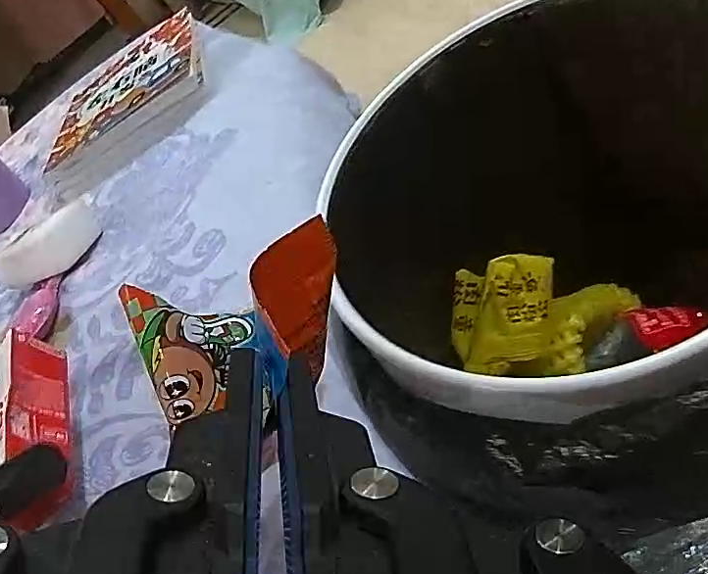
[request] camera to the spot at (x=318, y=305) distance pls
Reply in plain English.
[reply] Depth: 0.140 metres.
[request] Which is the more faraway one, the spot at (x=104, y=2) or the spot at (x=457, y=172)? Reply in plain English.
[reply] The spot at (x=104, y=2) is deeper.
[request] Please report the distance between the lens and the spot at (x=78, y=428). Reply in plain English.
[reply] I'd say 0.271 metres.
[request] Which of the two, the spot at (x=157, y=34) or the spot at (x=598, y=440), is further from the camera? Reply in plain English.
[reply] I think the spot at (x=157, y=34).
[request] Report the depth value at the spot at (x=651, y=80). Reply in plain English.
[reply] It's about 0.252 metres away.
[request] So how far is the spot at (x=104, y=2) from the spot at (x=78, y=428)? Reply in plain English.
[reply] They're about 2.869 metres apart.
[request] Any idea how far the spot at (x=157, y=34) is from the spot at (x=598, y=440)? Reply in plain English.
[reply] It comes to 0.568 metres.
